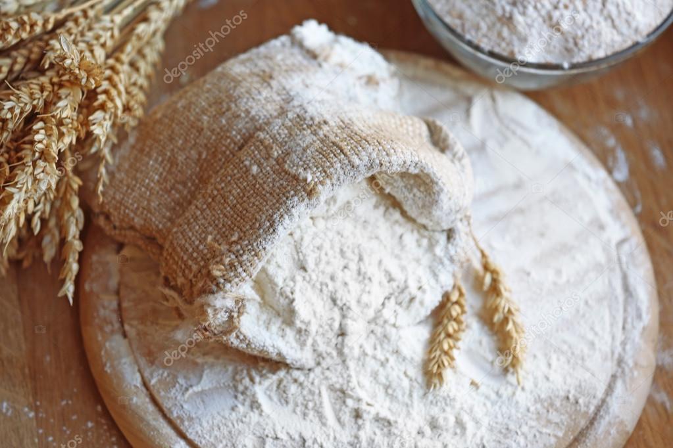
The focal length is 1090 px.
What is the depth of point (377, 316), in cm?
55.2
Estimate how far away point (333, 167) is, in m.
0.52
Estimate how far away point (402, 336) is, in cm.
55.8
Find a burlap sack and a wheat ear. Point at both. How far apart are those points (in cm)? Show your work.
Burlap sack: at (272, 158), depth ≈ 53.6 cm
Wheat ear: at (502, 316), depth ≈ 56.8 cm
Offset across the image ≈ 14.2 cm
Depth offset = 56.8 - 53.6 = 3.2 cm
Straight-line distance = sqrt(offset across the image^2 + depth offset^2) = sqrt(14.2^2 + 3.2^2) = 14.6 cm
